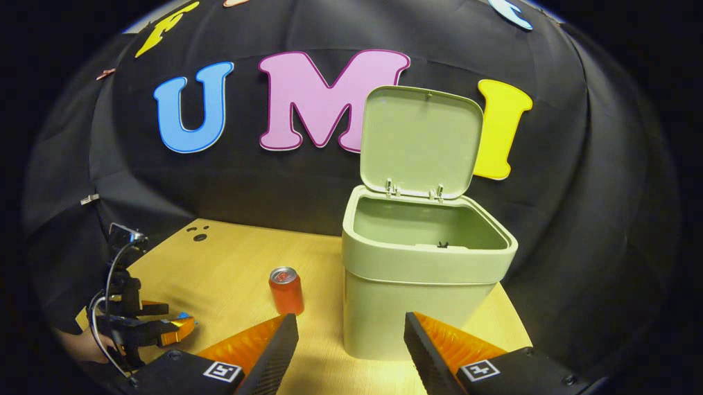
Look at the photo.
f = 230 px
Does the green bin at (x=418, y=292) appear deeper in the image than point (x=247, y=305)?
No.
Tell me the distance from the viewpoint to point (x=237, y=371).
About 5.2 centimetres.
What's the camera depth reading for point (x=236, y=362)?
About 6.3 centimetres.
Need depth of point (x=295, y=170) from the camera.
About 57.8 centimetres.
